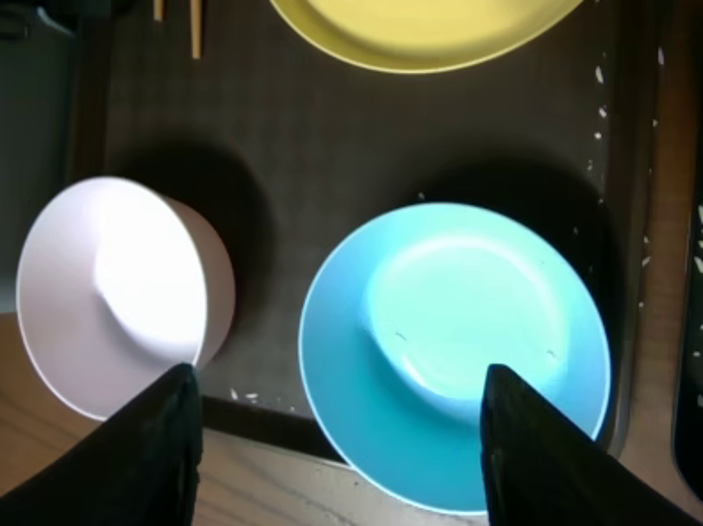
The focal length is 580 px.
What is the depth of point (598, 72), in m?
0.25
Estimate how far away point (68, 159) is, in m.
0.34
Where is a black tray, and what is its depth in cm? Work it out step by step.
Location: (293, 141)
Opposite edges: (116, 172), (648, 172)
Span in pixels = 648 - 116 = 532 px
True span ≈ 27.6 cm
Depth = focal length × true span / span in pixels = 580 × 27.6 / 532 = 30.1 cm
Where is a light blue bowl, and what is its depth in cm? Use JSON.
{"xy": [448, 295], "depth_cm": 26.6}
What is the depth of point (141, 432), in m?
0.08
